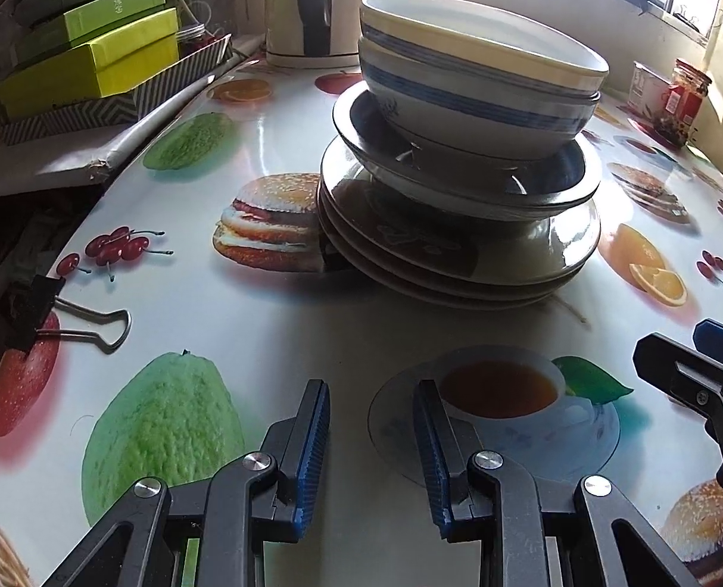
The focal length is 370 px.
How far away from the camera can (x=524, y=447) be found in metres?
0.122

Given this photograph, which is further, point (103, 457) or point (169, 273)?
point (169, 273)

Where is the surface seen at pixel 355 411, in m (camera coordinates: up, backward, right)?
(-0.044, -0.131, -0.002)

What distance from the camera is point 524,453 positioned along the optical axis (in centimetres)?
12.0

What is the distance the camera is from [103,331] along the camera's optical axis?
145 millimetres

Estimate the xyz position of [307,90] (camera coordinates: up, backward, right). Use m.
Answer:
(0.198, -0.315, -0.054)

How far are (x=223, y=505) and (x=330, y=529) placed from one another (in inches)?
2.21

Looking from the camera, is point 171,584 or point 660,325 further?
point 660,325

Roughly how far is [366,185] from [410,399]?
0.314ft

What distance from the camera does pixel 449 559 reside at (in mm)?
97

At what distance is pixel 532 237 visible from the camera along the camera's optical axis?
0.150 meters

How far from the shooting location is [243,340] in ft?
0.483

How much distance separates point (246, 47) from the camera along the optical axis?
481mm

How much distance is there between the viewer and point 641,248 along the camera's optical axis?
0.198 metres

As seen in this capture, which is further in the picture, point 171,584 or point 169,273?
point 169,273

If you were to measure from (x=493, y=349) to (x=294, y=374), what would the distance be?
0.274 feet

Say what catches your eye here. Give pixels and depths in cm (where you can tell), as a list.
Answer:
- table [251, 315]: 15.5 cm
- dark-rimmed deep dish [466, 178]
- binder clip [67, 315]: 14.9 cm

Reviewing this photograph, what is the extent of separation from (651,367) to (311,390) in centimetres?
12.7
